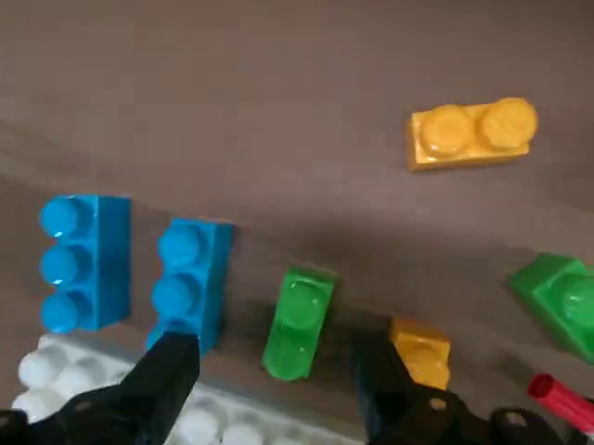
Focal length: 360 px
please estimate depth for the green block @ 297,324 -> about 20.8 centimetres
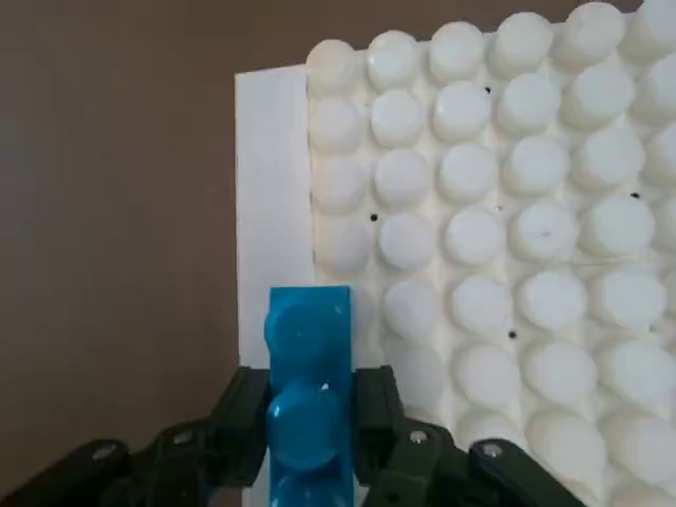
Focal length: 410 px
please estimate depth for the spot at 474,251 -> about 18.7 centimetres
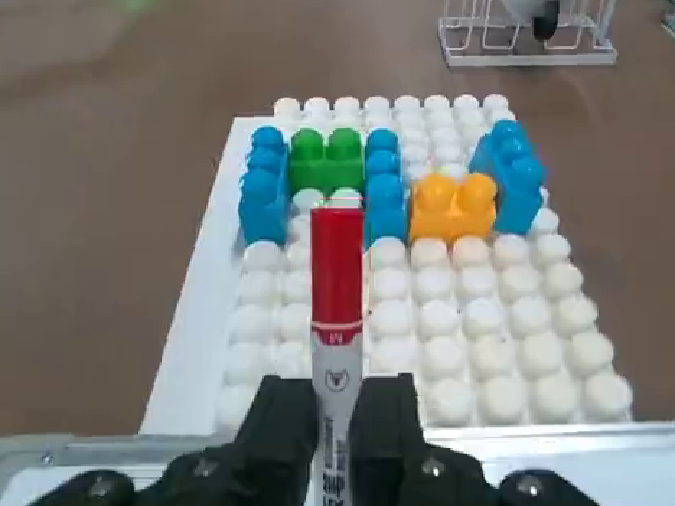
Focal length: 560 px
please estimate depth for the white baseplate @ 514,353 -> about 34.8 centimetres
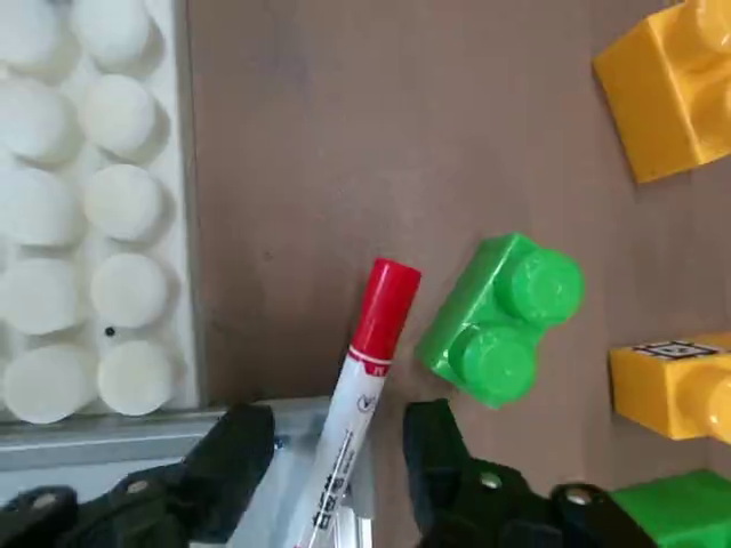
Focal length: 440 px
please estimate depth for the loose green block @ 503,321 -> about 16.0 centimetres
